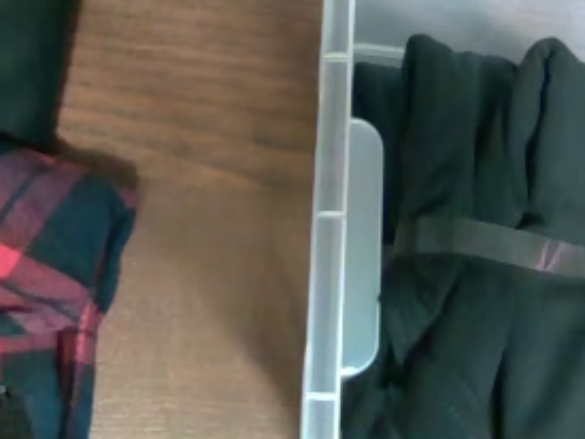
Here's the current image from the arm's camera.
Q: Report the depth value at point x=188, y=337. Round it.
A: 32 centimetres
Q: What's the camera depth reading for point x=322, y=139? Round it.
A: 21 centimetres
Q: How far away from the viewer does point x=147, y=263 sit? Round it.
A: 33 centimetres
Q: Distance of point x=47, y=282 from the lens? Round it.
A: 27 centimetres
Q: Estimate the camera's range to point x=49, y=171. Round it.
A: 29 centimetres
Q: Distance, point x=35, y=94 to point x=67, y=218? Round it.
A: 7 centimetres
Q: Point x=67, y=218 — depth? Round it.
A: 28 centimetres
